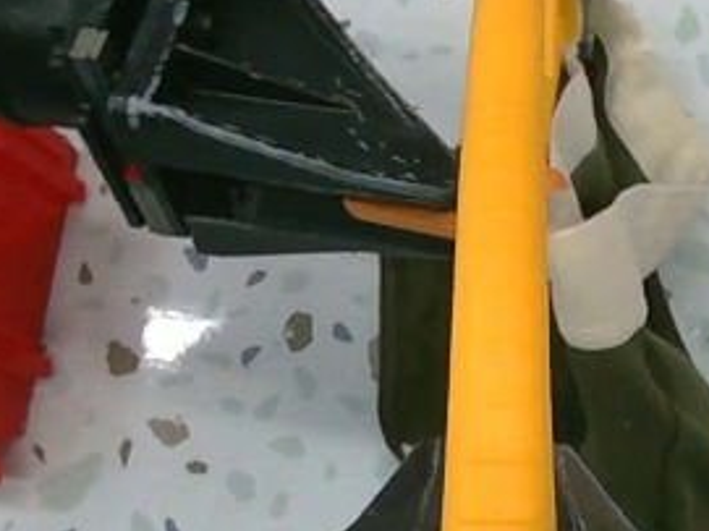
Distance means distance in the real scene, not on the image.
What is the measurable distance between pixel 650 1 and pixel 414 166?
0.27 m

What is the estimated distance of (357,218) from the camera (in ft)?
0.95

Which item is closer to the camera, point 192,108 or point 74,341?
point 192,108

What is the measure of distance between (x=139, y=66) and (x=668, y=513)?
239mm

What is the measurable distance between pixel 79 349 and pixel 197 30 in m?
0.26

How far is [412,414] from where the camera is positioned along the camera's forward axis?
0.45 metres

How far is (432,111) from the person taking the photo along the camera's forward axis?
1.630 ft

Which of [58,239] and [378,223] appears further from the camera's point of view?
[58,239]

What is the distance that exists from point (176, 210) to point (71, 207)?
0.25 metres

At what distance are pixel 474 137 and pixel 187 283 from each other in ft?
1.28

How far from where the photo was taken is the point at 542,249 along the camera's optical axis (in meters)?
0.12

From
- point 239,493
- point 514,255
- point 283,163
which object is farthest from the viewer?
point 239,493

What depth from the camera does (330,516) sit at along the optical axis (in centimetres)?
44.6

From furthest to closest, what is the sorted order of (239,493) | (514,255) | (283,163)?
1. (239,493)
2. (283,163)
3. (514,255)

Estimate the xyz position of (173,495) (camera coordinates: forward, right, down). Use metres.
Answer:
(0.470, -0.079, 0.103)

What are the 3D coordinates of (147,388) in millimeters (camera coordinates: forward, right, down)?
(491, -94, 58)

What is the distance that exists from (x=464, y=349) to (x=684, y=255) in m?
0.36

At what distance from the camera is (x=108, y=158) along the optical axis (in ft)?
0.94

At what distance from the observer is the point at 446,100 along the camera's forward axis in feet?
1.63

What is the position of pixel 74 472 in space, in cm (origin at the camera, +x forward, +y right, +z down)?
(48.8, -12.7, 9.5)

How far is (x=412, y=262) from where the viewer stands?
18.45 inches

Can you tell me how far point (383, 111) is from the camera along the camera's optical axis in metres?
0.27

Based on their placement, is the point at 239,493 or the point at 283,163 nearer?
the point at 283,163
